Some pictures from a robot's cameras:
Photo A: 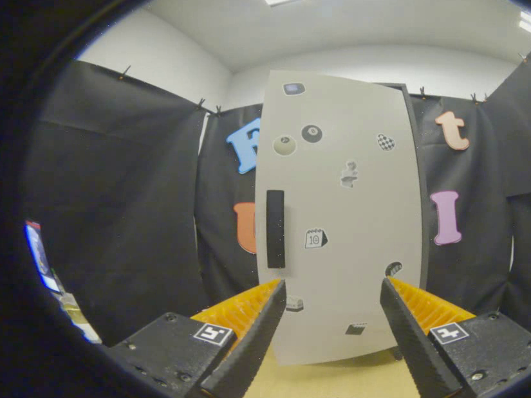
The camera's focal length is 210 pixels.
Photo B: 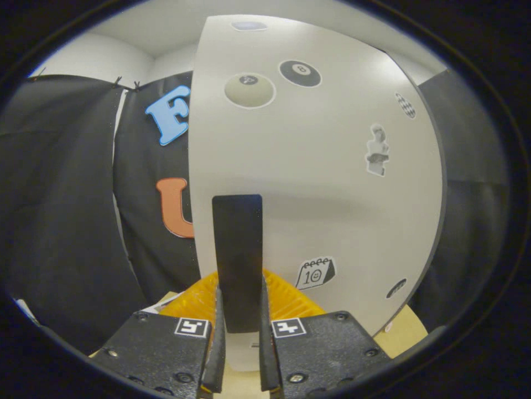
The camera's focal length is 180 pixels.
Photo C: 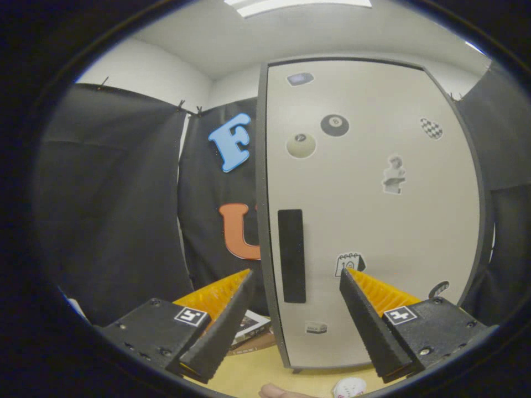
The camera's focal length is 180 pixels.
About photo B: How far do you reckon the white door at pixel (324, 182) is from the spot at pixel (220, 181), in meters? Approx. 0.097 m.
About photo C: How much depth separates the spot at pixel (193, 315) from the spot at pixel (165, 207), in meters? Approx. 0.909 m.
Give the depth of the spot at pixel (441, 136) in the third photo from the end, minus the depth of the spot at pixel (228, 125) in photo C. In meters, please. -0.389 m.
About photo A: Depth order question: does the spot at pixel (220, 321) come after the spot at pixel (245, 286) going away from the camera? No.
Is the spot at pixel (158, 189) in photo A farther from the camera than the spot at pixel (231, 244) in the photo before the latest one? Yes.
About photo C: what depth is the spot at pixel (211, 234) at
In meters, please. Approx. 0.996 m.
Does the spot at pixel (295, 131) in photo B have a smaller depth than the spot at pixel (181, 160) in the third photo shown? Yes.
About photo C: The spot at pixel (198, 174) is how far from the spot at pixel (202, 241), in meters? Approx. 0.473 m.
